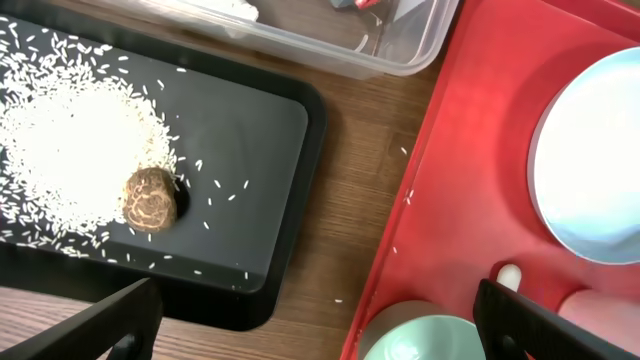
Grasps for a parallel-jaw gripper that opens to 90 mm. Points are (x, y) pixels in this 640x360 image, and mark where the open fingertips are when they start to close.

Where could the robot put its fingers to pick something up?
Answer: [[115, 197], [193, 198]]

